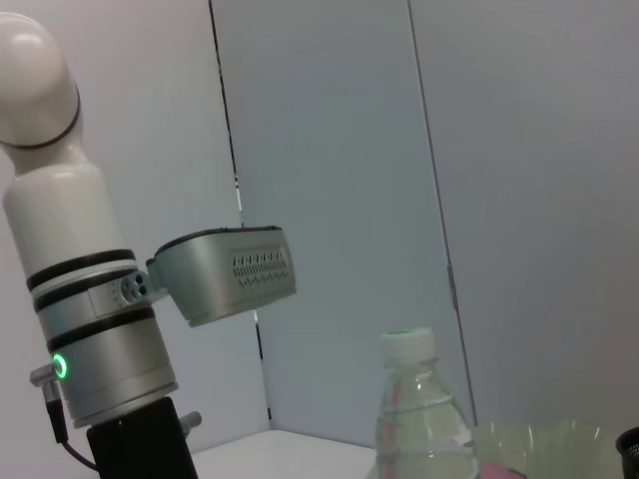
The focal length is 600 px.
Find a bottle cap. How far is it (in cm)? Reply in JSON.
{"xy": [409, 346], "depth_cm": 35.3}
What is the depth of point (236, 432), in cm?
91.0
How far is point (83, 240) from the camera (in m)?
0.331
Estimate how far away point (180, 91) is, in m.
0.926
